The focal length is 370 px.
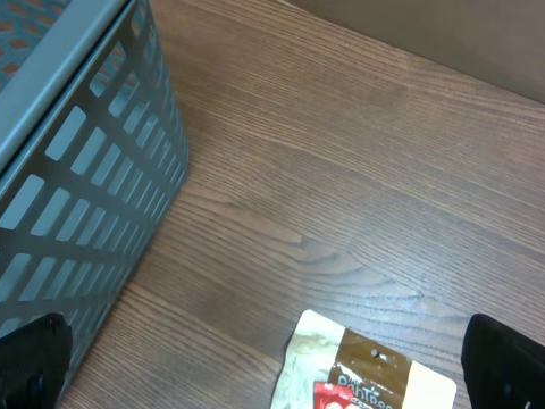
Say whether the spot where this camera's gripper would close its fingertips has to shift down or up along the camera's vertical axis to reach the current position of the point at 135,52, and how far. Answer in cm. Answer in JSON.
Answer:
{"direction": "up", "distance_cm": 12.3}

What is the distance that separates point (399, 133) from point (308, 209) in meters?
0.14

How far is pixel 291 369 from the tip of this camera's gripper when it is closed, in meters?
0.28

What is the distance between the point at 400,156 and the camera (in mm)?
411

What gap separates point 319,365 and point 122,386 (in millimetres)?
195

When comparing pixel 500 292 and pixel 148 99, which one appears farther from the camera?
pixel 500 292

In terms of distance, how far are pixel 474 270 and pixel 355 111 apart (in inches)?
8.29

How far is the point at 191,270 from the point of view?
15.11 inches

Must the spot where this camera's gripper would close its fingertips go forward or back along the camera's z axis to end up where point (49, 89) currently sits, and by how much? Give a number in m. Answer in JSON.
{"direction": "forward", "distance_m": 0.057}

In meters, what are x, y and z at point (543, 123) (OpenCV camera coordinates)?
(0.302, -0.091, 0.417)

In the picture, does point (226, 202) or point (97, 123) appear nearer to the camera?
point (97, 123)

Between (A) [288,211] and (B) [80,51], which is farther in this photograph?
(A) [288,211]

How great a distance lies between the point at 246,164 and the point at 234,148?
24 millimetres

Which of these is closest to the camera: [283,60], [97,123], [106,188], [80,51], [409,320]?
[80,51]

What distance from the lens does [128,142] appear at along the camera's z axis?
0.25 m

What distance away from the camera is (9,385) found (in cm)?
6.9

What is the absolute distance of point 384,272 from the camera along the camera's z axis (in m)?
0.38

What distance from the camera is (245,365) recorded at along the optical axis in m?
0.36

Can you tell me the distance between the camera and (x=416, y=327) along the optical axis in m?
0.36

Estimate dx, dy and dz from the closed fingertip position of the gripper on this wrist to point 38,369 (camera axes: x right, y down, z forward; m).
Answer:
(-0.047, 0.002, -0.017)

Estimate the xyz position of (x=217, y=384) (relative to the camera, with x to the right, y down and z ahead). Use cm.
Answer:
(-5.4, 17.5, 35.6)

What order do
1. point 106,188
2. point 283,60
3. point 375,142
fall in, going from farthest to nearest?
point 283,60, point 375,142, point 106,188

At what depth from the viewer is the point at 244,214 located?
0.40 meters

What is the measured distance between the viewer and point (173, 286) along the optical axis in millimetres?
380

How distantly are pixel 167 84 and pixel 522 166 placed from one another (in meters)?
0.38

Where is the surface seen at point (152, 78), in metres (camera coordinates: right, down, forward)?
(-0.081, -0.085, 0.247)

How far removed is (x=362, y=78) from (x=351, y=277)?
23.2cm
